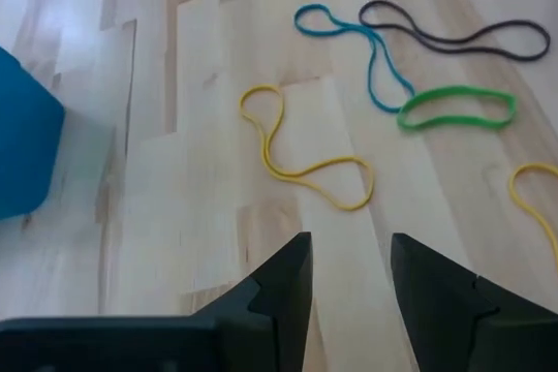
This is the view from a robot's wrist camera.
gripper move toward the blue bin at pixel (x=26, y=112) = left: 9.5 inches, up: 0.9 inches, forward: 6.5 inches
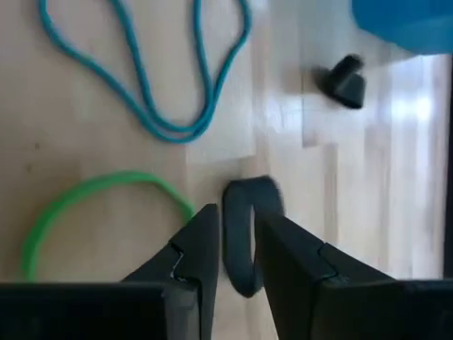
gripper move toward the blue bin at pixel (x=433, y=26) = right: 5.5 inches, up: 2.9 inches, forward: 5.3 inches
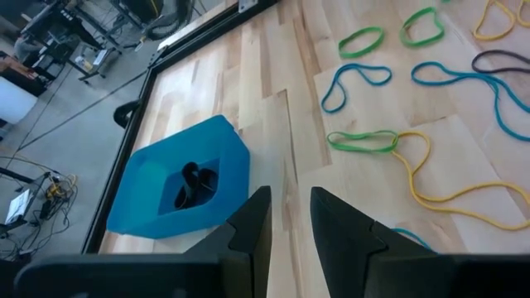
gripper move toward the blue bin at pixel (x=153, y=210) = left: 7.3 inches, down: 6.7 inches, forward: 10.1 inches
